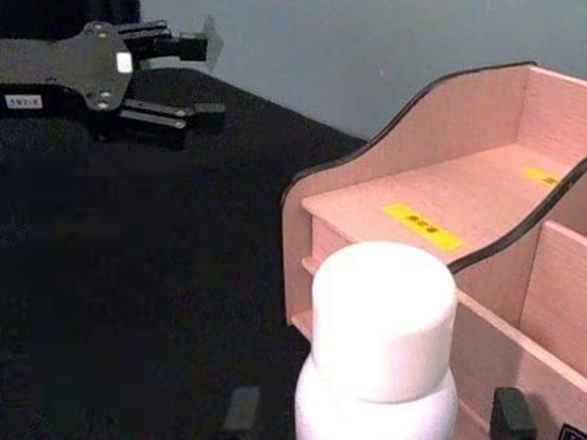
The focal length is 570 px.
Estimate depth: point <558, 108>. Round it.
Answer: Approx. 0.35 m
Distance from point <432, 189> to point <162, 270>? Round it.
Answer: Approx. 0.20 m
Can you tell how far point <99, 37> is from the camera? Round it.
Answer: Approx. 0.37 m
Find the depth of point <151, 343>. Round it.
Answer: Approx. 0.34 m
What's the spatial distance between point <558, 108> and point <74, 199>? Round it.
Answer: Approx. 0.38 m
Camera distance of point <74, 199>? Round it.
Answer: Approx. 0.50 m
